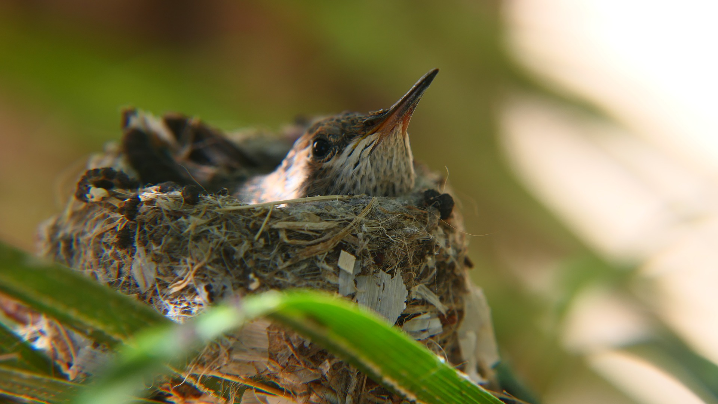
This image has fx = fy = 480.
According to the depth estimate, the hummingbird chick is 5 cm from the camera.
